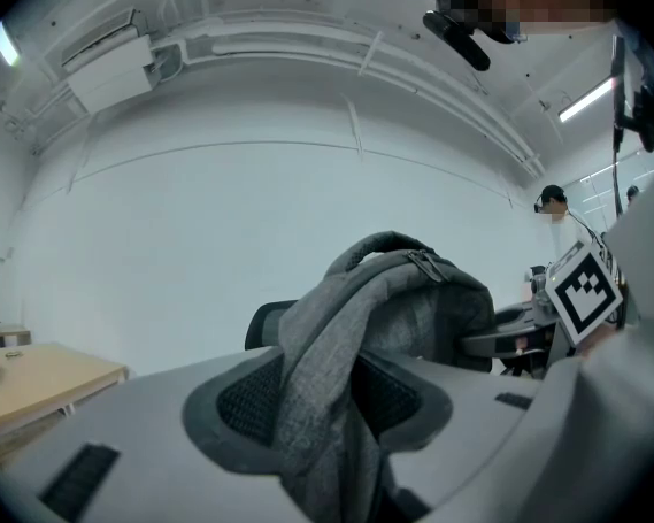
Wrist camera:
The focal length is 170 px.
farther from camera: the spot at pixel [323, 151] or the spot at pixel [194, 195]? The spot at pixel [323, 151] is further away.
So is the spot at pixel [420, 199] further from the camera than 210 centimeters, would you say? Write 1 for yes and 0 for no. 0
distance camera the spot at pixel [309, 256]
(Unit: cm) Around 73.1 centimeters.
Checking: how far is the spot at pixel [320, 241] from the spot at pixel [194, 195] (cm)? Around 61.7 centimeters.
Depth reading at the spot at pixel [268, 131] (cm)? Roughly 80.3 centimeters.
Tell me the distance from the viewpoint to the spot at pixel [320, 241]. (Unit: cm) Around 75.5 centimeters.
How far does the spot at pixel [248, 202] lie from the point of view of this shot (cm)? Around 70.4 centimeters.
